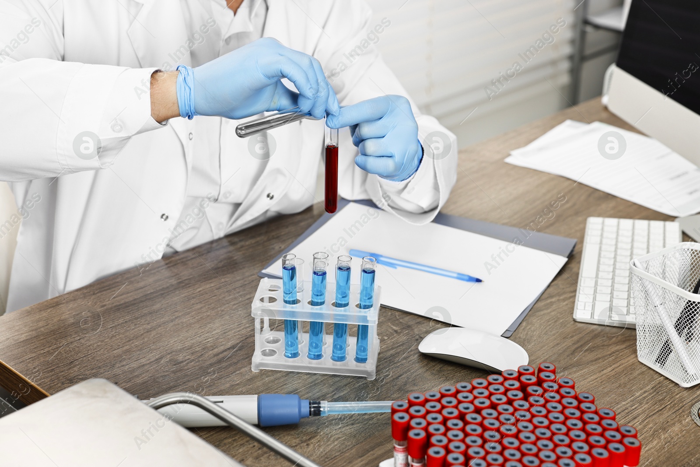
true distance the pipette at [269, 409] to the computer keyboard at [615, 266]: 0.417 metres
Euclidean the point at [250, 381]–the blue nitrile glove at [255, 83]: 0.289 metres
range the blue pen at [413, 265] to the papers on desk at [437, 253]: 0.045 metres
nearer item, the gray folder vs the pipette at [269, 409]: The pipette
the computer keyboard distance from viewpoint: 0.980 metres
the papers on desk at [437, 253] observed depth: 1.013 metres
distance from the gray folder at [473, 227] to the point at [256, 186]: 0.264 metres
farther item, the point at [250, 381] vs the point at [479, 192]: The point at [479, 192]
